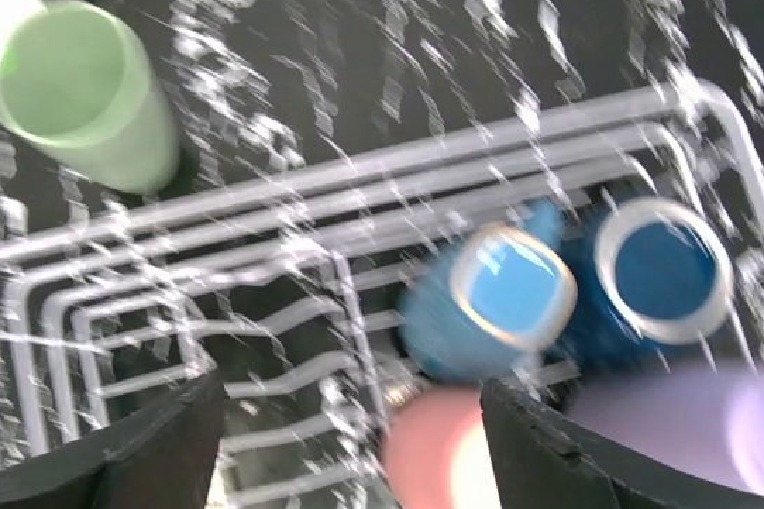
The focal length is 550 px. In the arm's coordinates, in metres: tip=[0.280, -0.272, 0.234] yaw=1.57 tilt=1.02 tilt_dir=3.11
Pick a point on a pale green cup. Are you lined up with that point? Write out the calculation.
Pale green cup: at (72, 88)
Spot straight below the gripper: (337, 401)
Offset right in the picture ~ -0.161 m
Offset up in the picture ~ 0.179 m
Picture right, in the arm's axes = (cos(yaw), sin(yaw)) = (cos(1.57), sin(1.57)) = (0.001, 1.000)
Picture up, in the arm's axes = (-sin(yaw), cos(yaw)) = (-1.000, 0.001)
Move = offset right * picture right + offset up * picture up = -0.161 * (0.001, 1.000) + 0.179 * (-1.000, 0.001) = (-0.179, -0.161) m
New position = tip + move = (0.280, -0.272) + (-0.179, -0.161) = (0.101, -0.433) m
Distance to move = sqrt((-0.179)**2 + (-0.161)**2) = 0.241 m
Lined up (within 0.02 m)? 0.241 >= 0.02, so no
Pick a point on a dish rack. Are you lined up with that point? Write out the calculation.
Dish rack: at (267, 281)
Spot straight below the gripper: (337, 401)
Offset right in the picture ~ -0.050 m
Offset up in the picture ~ 0.080 m
Picture right, in the arm's axes = (cos(yaw), sin(yaw)) = (cos(1.57), sin(1.57)) = (0.001, 1.000)
Picture up, in the arm's axes = (-sin(yaw), cos(yaw)) = (-1.000, 0.001)
Move = offset right * picture right + offset up * picture up = -0.050 * (0.001, 1.000) + 0.080 * (-1.000, 0.001) = (-0.080, -0.050) m
New position = tip + move = (0.280, -0.272) + (-0.080, -0.050) = (0.200, -0.322) m
Distance to move = sqrt((-0.080)**2 + (-0.050)**2) = 0.094 m
Lined up (within 0.02 m)? 0.094 >= 0.02, so no
